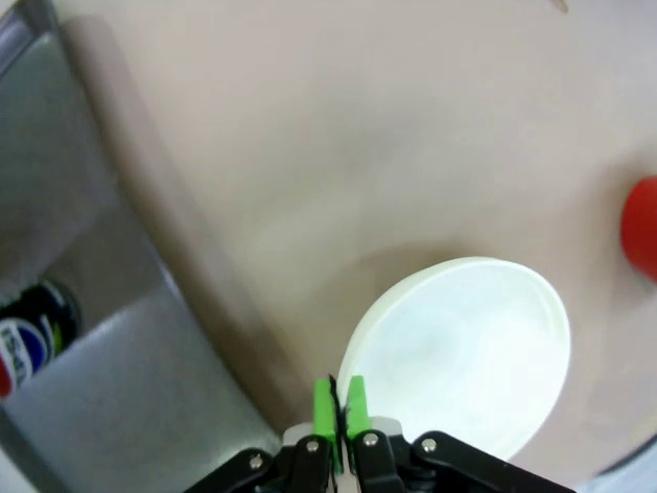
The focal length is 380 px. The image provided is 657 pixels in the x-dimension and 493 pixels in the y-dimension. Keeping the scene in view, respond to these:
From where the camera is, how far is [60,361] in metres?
0.189

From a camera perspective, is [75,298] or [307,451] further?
[75,298]

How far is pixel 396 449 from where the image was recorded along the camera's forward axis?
91 mm

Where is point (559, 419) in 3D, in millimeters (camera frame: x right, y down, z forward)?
(183, 134, 238)

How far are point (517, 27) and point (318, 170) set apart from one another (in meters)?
0.140

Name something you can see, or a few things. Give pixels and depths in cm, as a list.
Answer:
- bowl (464, 356): 17.2 cm

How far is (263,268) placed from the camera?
0.189 metres

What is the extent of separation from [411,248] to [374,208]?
29 millimetres

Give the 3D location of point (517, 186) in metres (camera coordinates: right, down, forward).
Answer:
(0.104, -0.033, 0.189)

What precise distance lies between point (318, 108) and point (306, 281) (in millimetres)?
86

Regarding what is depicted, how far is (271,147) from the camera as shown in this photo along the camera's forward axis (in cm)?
17.4

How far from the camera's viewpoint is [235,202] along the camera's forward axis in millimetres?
179

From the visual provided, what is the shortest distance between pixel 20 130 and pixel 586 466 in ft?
1.686

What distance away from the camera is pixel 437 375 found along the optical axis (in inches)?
6.79

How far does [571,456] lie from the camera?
0.253 m

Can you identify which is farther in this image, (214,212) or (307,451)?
(214,212)

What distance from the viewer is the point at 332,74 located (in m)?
0.168
